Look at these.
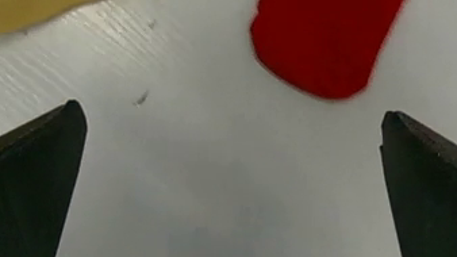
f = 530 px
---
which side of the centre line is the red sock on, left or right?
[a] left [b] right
b
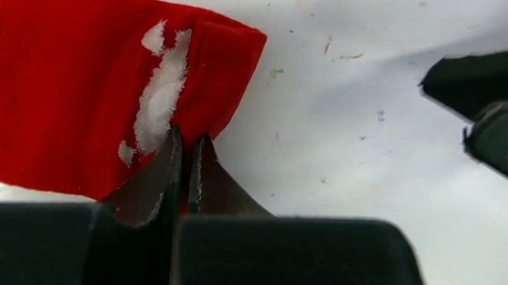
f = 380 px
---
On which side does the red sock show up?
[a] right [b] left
b
